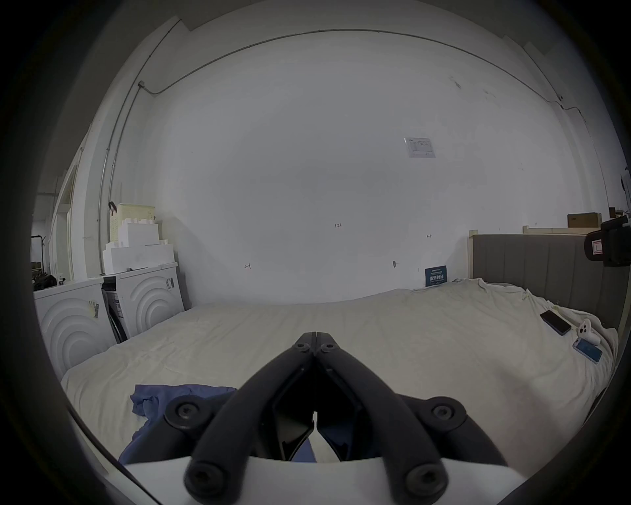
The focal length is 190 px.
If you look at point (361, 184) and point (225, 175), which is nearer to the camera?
point (361, 184)

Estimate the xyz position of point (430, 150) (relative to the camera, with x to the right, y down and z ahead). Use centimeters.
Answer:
(82.3, -73.9, 104.5)

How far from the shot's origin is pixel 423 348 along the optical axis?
47.6 centimetres

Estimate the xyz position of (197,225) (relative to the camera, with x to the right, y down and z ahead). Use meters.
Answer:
(-0.933, -0.219, 1.260)

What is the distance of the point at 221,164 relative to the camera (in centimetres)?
120.2

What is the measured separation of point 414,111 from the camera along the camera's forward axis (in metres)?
1.022

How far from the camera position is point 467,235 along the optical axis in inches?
41.32

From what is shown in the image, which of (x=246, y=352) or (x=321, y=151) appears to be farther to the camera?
(x=321, y=151)

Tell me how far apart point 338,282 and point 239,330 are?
2.178 ft

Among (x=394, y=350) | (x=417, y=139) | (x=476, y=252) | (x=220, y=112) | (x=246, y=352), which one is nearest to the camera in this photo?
(x=394, y=350)

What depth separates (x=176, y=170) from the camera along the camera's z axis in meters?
1.253

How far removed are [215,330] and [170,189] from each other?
1356 millimetres

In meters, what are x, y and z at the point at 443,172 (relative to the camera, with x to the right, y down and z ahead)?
(0.907, -0.576, 1.048)

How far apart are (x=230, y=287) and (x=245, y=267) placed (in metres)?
0.204

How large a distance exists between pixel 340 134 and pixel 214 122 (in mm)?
1086

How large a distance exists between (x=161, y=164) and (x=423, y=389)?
91.90 inches

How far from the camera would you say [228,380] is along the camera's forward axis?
0.421 m

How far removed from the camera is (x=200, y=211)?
124.8 cm

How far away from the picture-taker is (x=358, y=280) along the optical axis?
116.3 cm

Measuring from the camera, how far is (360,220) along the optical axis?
3.736 ft

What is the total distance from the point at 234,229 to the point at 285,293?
573 millimetres

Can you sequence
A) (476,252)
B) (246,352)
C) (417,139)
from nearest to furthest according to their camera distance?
(246,352)
(476,252)
(417,139)

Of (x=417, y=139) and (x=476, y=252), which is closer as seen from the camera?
(x=476, y=252)
